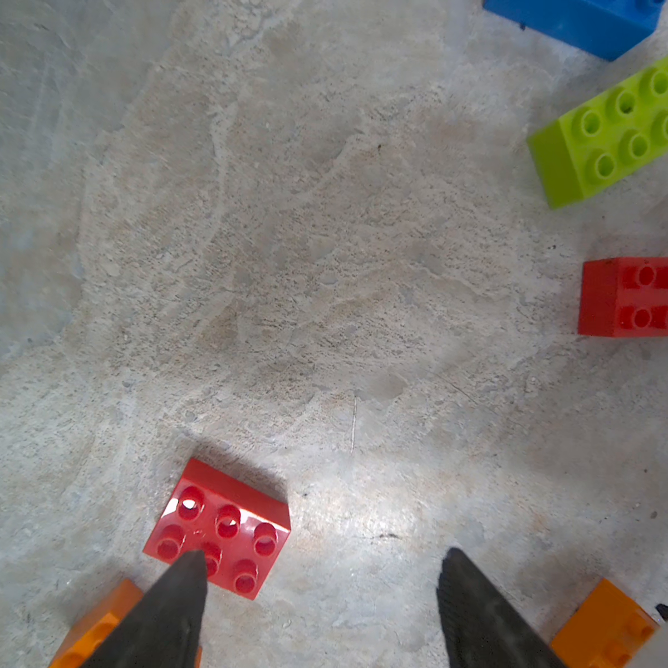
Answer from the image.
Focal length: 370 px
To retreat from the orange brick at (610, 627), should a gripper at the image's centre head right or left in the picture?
left

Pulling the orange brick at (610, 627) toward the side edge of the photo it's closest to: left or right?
right

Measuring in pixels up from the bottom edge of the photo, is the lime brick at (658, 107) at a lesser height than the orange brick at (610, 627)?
no

